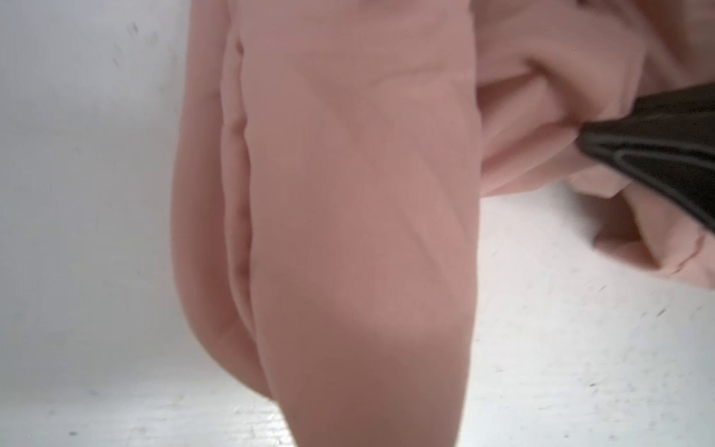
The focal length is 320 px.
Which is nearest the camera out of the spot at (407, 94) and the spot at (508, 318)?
Pretty sure it's the spot at (407, 94).
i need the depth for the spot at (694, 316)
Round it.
9 inches.
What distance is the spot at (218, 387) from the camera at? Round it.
It's about 5 inches away.
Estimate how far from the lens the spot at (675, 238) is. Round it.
Maybe 6 inches.
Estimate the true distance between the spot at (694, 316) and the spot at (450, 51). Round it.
Around 11 inches.
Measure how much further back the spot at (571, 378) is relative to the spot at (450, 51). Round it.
4 inches, approximately.
